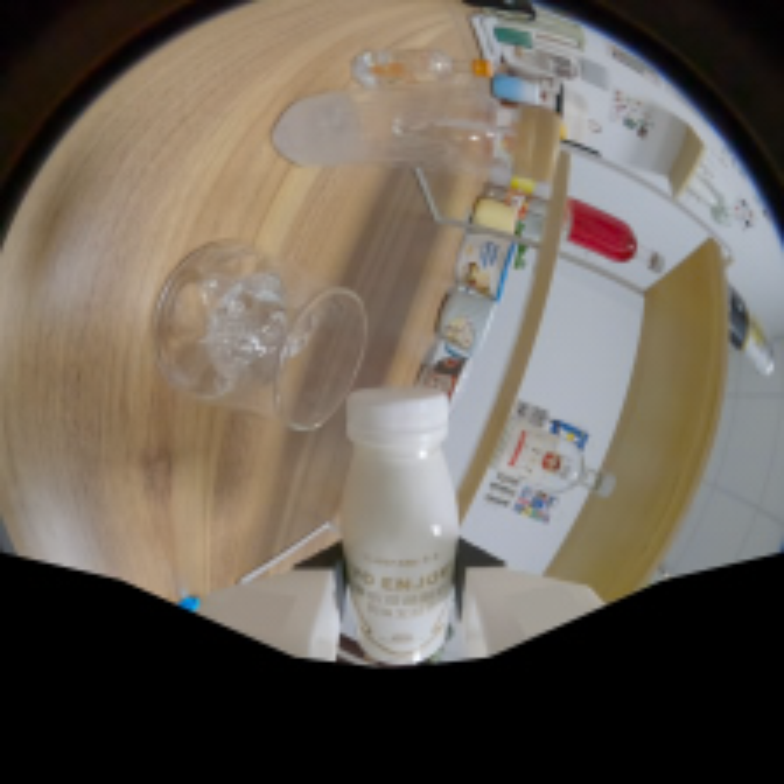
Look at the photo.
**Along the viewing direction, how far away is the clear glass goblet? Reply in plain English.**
Somewhere near 9.9 cm.

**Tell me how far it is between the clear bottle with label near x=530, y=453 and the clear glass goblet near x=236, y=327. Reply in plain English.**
About 17.5 cm apart.

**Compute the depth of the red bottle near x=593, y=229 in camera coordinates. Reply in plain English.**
It's roughly 16.4 cm from the lens.

